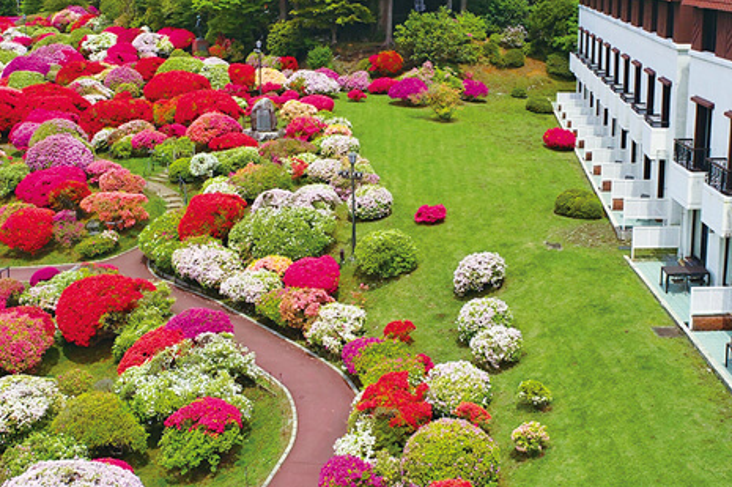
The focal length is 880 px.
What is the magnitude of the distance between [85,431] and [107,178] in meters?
18.3

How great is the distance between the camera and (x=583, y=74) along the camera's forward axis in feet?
163

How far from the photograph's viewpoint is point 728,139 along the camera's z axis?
2459 cm

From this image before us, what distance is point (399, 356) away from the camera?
25023 millimetres

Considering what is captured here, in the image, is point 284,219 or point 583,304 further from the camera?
point 284,219

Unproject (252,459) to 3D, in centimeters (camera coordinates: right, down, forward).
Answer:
(-293, 553, 2311)

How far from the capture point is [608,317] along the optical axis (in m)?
25.1

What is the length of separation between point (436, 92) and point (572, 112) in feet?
25.0

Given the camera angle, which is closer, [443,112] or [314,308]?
[314,308]

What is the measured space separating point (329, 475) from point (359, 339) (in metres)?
6.37

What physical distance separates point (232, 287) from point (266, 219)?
373cm

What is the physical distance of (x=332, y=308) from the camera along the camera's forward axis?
28.2m

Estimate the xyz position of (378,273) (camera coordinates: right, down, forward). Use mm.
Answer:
(436, 1025, 31036)

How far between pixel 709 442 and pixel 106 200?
26530 mm

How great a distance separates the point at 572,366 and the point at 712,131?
8598 millimetres

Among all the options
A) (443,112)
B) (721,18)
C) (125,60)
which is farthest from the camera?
(125,60)

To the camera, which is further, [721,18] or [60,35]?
[60,35]

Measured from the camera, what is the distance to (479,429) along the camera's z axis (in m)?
20.7

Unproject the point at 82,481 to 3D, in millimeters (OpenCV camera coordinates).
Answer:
(-6499, 5425, 20543)

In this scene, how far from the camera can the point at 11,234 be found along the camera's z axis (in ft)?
116

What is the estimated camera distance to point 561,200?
33680 mm

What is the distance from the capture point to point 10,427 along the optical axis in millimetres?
23970

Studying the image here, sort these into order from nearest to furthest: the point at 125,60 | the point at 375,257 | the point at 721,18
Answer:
the point at 721,18 < the point at 375,257 < the point at 125,60
